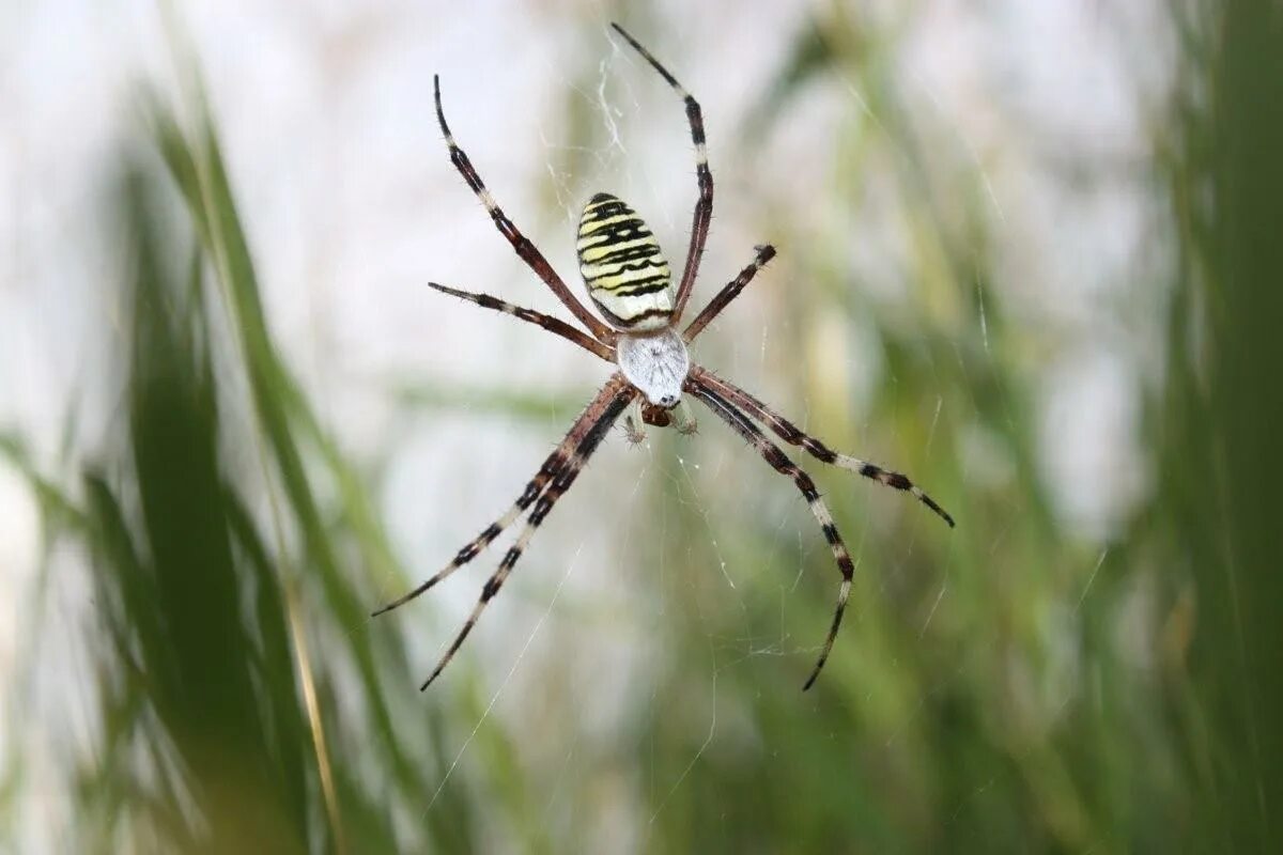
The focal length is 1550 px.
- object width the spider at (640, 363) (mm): 33
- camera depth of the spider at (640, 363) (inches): 4.0
